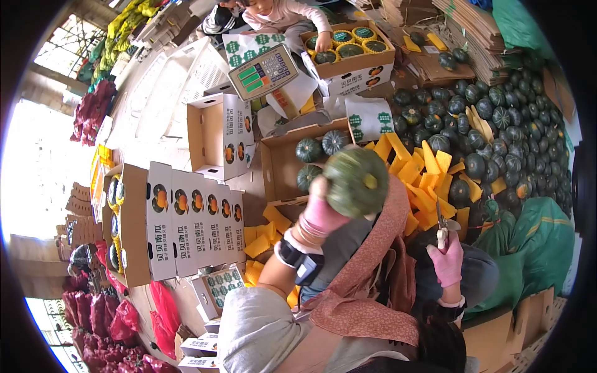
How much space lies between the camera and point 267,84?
58.7 centimetres

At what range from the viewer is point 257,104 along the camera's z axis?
87.9 centimetres

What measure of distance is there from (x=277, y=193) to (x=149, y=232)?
0.479m

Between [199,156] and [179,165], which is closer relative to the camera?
[199,156]

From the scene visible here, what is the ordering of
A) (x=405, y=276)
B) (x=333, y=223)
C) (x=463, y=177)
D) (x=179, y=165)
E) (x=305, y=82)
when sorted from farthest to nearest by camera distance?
1. (x=179, y=165)
2. (x=305, y=82)
3. (x=463, y=177)
4. (x=405, y=276)
5. (x=333, y=223)

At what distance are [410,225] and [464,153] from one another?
0.452m

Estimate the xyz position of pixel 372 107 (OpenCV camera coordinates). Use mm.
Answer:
(333, -345, 709)

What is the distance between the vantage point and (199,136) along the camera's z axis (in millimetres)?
835

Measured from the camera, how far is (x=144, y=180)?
418 millimetres

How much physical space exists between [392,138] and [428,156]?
0.520 feet

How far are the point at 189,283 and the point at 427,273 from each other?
1211 millimetres

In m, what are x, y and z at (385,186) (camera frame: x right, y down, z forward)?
(0.130, -0.003, 0.250)

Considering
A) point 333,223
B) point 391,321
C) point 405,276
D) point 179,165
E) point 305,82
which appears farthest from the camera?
point 179,165

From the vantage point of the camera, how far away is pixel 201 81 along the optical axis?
0.818 meters

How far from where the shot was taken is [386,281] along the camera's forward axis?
0.422 meters

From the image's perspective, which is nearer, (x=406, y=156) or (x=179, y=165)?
(x=406, y=156)

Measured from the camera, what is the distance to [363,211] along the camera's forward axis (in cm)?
24.3

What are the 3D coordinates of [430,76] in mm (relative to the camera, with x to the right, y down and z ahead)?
(593, -492, 565)

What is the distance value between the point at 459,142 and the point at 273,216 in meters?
0.912

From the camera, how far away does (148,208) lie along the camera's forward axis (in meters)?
0.414

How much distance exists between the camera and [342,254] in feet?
1.239

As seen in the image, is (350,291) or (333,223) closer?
(333,223)

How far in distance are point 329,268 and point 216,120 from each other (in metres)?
0.793
